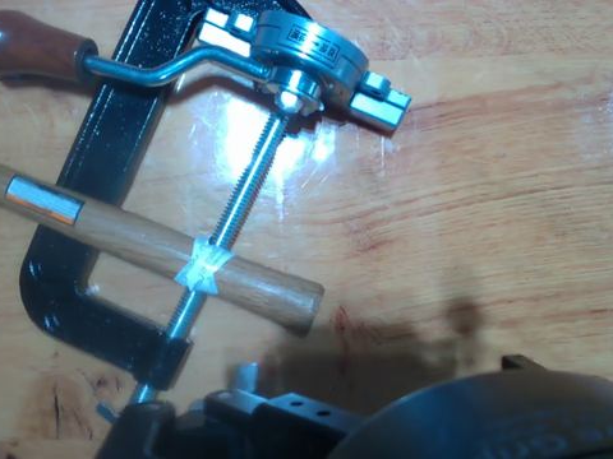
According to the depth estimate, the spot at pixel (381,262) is 430 millimeters from the camera.
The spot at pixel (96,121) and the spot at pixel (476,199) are 282 millimeters apart.
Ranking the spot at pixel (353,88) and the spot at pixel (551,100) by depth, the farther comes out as the spot at pixel (551,100).
